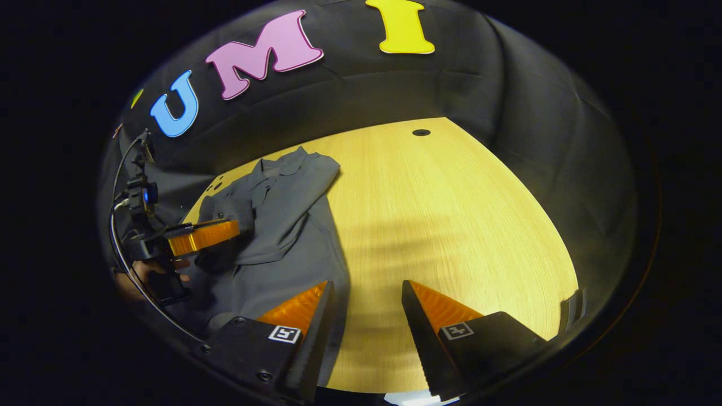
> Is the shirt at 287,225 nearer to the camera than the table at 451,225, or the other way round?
the table
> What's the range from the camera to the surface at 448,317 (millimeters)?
78 mm
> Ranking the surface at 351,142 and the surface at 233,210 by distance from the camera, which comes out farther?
the surface at 351,142
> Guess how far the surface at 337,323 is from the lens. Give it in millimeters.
173 mm
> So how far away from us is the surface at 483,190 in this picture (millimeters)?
266 mm
